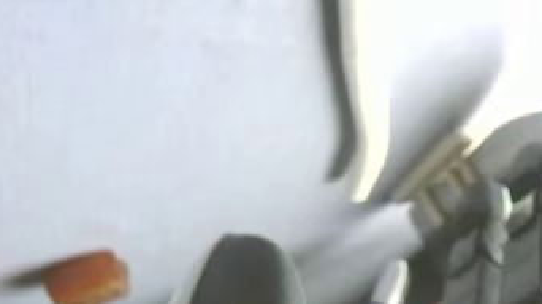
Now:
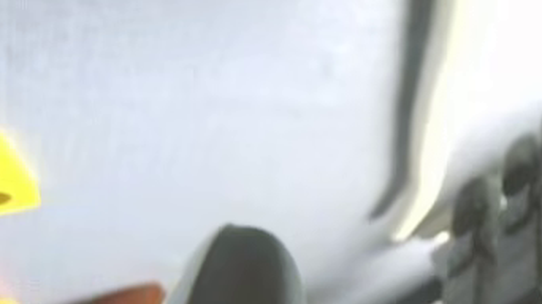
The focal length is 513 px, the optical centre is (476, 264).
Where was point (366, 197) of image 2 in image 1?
[318, 155]
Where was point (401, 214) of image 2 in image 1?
[357, 173]
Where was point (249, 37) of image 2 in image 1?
out of view
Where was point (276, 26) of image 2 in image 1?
out of view
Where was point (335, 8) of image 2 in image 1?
out of view
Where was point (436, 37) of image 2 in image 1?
out of view
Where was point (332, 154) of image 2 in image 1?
[266, 100]
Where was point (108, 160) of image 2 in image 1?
[18, 102]
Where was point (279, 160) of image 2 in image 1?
[209, 106]
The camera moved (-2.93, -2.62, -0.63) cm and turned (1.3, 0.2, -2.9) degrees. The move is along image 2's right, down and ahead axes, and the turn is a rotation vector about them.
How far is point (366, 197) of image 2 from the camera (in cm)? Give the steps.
Match in image 1: (318, 155)
Lens distortion: small
Without the rotation = (318, 155) rotated by (-1.3, -0.2, 2.9) degrees = (322, 159)
Parallax in x = 322 - 366 = -44 px
Pixels from centre = 322 - 476 = -154 px
Depth = (focal length * move right - pixels from centre * move ahead) / parallax = (513 * (-2.93) - (-154) * (-0.63)) / (-44) = (-1503.09 - 97.02) / (-44) = -1600.11 / (-44) = 36.4 cm
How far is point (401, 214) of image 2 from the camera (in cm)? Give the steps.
Match in image 1: (357, 173)
Lens distortion: small
Without the rotation = (357, 173) rotated by (-1.3, -0.2, 2.9) degrees = (360, 179)
Parallax in x = 360 - 401 = -41 px
Pixels from centre = 360 - 476 = -116 px
Depth = (focal length * move right - pixels from centre * move ahead) / parallax = (513 * (-2.93) - (-116) * (-0.63)) / (-41) = (-1503.09 - 73.08) / (-41) = -1576.17 / (-41) = 38.4 cm
